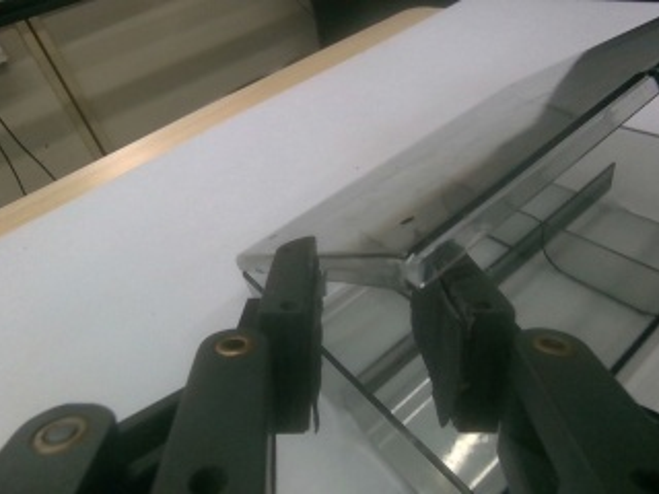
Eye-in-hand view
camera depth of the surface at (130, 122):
141.8 cm
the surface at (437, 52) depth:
43.6 cm
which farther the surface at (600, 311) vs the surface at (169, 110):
the surface at (169, 110)
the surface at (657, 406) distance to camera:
16.2 cm
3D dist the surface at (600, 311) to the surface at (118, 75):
147.8 cm
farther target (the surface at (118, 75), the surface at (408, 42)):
the surface at (118, 75)
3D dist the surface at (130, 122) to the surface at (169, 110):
13.9 cm
